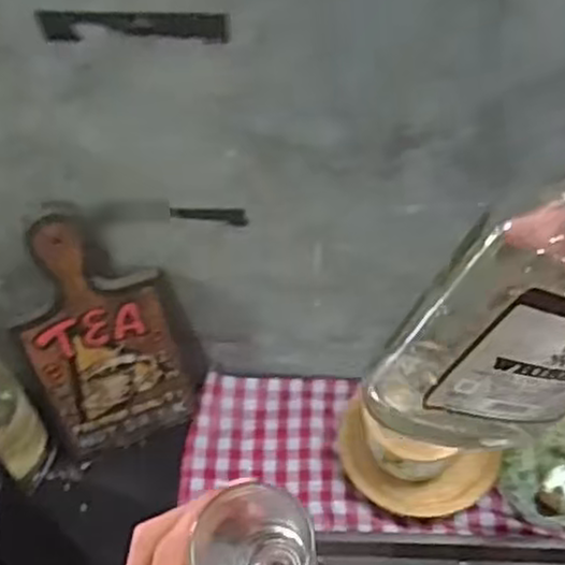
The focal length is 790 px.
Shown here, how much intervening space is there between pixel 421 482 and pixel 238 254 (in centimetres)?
28.2

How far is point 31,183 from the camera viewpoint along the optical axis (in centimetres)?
63.3

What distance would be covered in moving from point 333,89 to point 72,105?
18.7 centimetres

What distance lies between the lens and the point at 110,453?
809mm

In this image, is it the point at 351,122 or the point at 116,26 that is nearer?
the point at 116,26

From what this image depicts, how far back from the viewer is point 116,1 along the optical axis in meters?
0.49

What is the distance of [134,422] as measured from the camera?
2.648 feet

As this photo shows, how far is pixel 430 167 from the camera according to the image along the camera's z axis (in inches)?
23.16

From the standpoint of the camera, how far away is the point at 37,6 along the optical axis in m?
0.50

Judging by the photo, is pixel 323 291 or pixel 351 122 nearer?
pixel 351 122

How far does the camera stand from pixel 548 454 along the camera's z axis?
2.212 feet

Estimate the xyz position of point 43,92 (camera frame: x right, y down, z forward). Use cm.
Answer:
(-17.0, -13.4, 56.5)

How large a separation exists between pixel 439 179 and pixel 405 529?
0.35 meters

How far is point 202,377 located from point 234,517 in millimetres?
523

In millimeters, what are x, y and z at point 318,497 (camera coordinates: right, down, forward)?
(36, 213, 772)

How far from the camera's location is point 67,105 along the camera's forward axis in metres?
0.57

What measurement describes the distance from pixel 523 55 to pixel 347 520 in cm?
45.3

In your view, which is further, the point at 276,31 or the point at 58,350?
the point at 58,350

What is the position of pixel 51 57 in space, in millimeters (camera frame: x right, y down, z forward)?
(-155, -151, 535)

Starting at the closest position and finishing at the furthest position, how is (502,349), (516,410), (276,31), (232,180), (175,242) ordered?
(502,349) → (516,410) → (276,31) → (232,180) → (175,242)

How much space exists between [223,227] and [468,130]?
0.22 m

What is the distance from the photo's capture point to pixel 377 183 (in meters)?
0.61

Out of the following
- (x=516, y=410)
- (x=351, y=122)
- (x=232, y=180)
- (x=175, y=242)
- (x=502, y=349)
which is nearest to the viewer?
(x=502, y=349)
